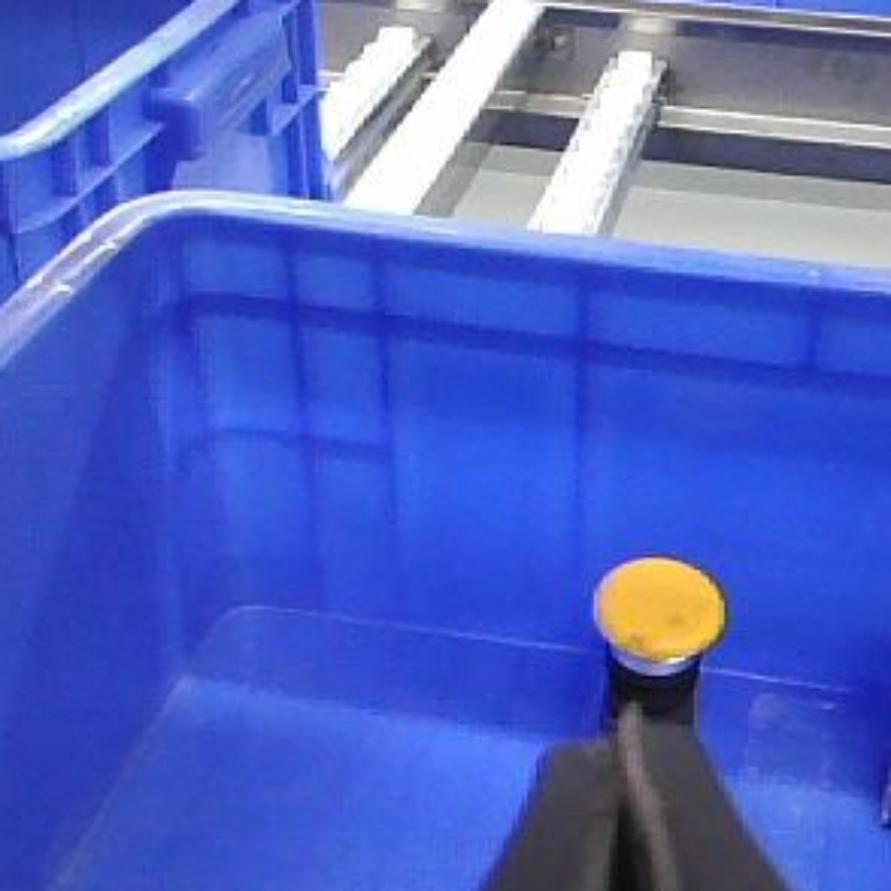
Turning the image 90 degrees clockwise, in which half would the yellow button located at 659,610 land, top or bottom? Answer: Bottom.
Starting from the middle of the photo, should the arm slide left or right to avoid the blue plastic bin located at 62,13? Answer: Right.
